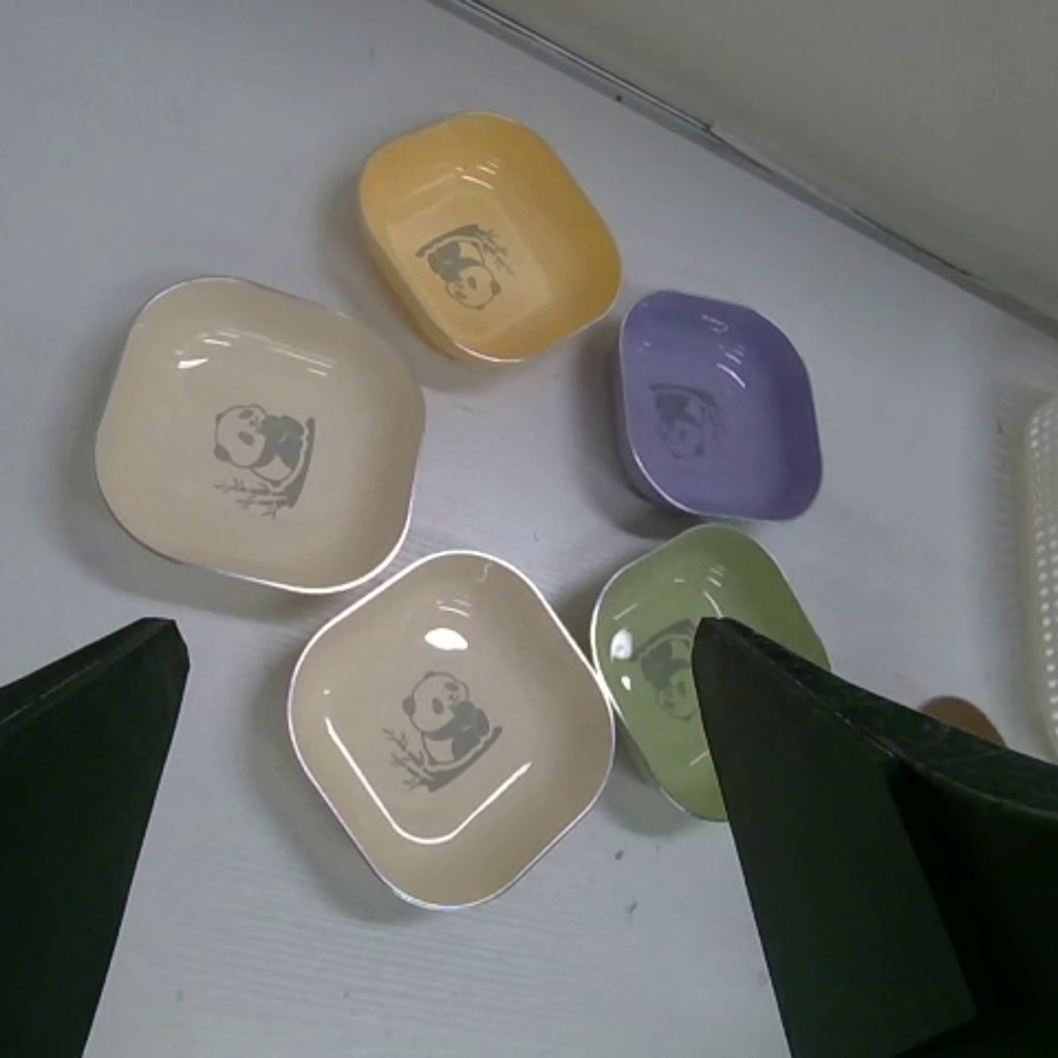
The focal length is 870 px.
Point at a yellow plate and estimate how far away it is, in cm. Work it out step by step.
Location: (494, 247)
Edges: (417, 132), (556, 341)
Size in the image = √((556 - 417)² + (341 - 132)²) = 251 px
Real size ≈ 13.8 cm
Distance from the camera = focal length · real size / size in the image = 870 · 13.8 / 251 = 47.8 cm
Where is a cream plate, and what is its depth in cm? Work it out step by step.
Location: (258, 439)
Edges: (113, 391), (413, 481)
Size in the image = √((413 - 113)² + (481 - 391)²) = 313 px
Real size ≈ 14.3 cm
Distance from the camera = focal length · real size / size in the image = 870 · 14.3 / 313 = 39.7 cm
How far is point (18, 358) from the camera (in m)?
0.389
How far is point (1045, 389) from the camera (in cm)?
70.4
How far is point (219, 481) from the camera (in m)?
0.409
